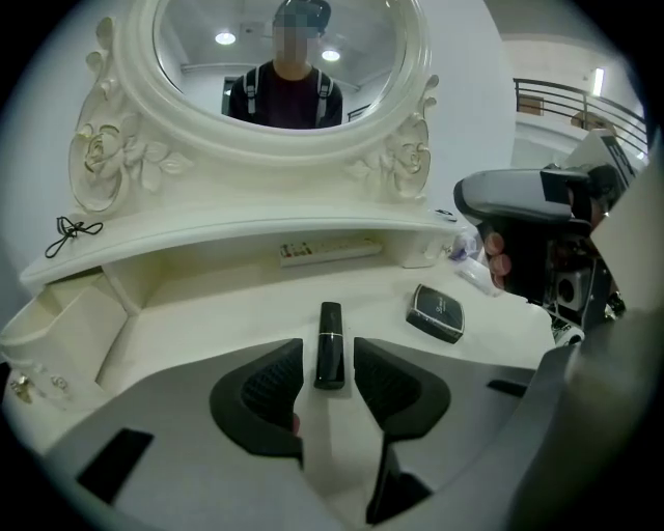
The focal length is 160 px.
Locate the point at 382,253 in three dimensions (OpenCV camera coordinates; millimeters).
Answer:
(101, -18, 293)

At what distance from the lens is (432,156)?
0.997ft

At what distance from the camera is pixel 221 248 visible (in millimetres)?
207

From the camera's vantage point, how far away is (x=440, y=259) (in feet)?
0.929

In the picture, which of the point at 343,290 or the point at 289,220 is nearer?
the point at 289,220

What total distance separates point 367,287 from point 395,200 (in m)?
0.219

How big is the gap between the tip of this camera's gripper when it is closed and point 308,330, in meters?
0.046

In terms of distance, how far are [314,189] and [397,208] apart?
0.551ft

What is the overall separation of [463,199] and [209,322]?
0.781 ft

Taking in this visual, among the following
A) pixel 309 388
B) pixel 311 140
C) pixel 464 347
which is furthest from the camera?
pixel 311 140

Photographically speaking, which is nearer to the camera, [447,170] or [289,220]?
[289,220]

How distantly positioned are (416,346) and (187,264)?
316 millimetres

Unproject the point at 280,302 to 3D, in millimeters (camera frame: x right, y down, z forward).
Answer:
(-55, 44, 170)

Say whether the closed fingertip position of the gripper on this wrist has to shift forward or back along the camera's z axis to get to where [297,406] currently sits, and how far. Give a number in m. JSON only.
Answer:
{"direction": "back", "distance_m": 0.025}

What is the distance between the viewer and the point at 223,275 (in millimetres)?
194

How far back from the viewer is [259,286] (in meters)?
0.187

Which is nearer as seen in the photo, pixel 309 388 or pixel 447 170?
pixel 309 388

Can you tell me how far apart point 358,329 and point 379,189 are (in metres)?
0.262

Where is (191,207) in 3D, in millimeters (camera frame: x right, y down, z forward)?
(-181, -72, 161)

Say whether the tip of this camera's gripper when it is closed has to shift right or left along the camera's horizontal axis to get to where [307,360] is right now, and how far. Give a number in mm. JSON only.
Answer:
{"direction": "left", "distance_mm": 26}

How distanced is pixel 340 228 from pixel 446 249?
9.83 inches

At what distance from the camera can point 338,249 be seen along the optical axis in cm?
25.9

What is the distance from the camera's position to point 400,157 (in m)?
0.258

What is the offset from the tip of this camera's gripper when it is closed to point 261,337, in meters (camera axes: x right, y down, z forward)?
(-0.070, 0.015, 0.019)

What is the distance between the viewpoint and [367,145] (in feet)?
0.725

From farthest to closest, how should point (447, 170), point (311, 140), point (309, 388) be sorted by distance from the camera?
point (447, 170)
point (311, 140)
point (309, 388)

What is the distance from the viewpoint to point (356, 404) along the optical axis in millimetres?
89
